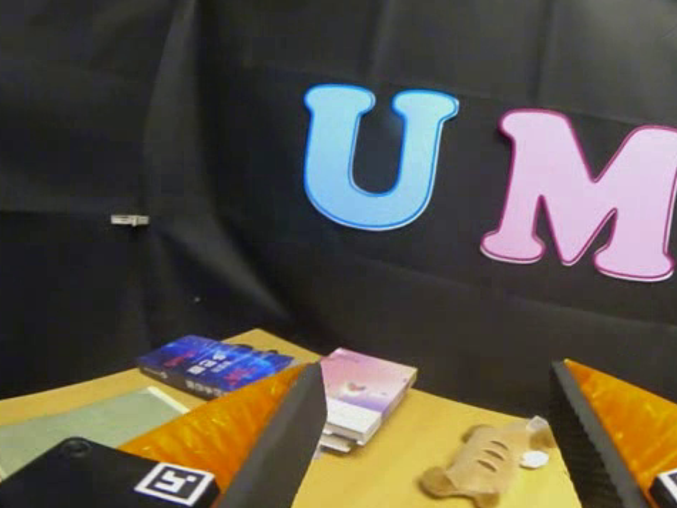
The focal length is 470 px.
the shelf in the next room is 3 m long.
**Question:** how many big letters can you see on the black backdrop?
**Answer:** there are two big letters.

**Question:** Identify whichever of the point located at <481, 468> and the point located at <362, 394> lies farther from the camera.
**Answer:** point located at <362, 394>

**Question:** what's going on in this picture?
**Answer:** a gripper with orange and black fingers is over a wooden-looking table with a few boxes or books and a tan object, in front of a black cloth with big letters on it.

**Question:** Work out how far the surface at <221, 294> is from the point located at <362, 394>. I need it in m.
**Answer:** 0.629

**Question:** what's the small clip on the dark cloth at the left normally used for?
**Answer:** holding things together or in place

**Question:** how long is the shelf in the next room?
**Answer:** 3 m

